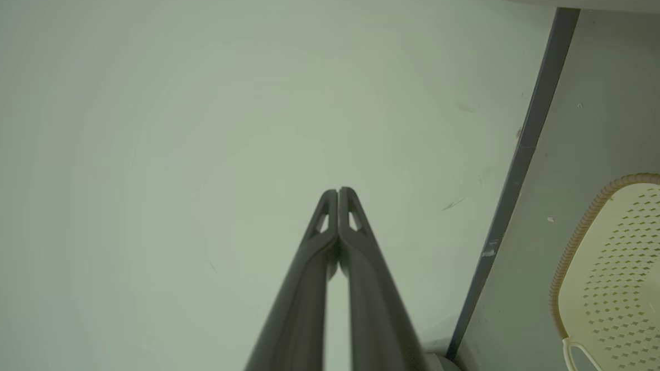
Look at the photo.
The photo places the spot at pixel <210, 29> at a depth of 416 mm.
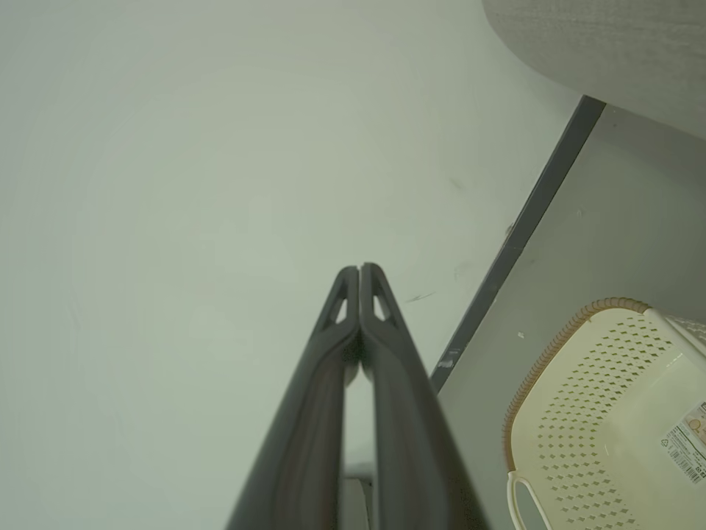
The photo places the spot at pixel <95, 44> at a depth of 389 mm.
